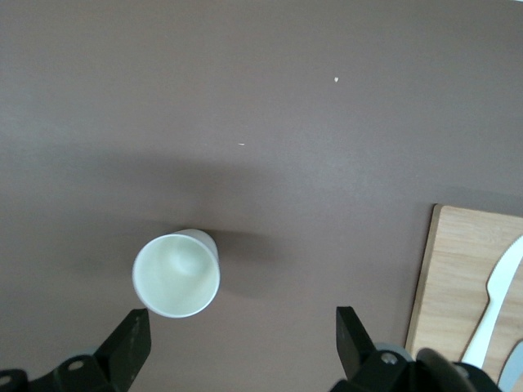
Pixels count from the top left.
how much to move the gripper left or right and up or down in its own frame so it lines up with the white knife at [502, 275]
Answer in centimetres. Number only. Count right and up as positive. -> (27.5, -4.7)
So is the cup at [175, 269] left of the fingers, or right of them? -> left
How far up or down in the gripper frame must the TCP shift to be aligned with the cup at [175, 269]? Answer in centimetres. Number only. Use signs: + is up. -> -4.1
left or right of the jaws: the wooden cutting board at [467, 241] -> right
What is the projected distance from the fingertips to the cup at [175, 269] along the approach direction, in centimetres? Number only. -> 18.4
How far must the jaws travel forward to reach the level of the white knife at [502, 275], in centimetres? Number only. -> 17.4
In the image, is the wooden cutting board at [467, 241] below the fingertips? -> no
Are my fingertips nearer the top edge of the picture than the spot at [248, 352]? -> yes
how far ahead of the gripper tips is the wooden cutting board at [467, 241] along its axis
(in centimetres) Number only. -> 17.8
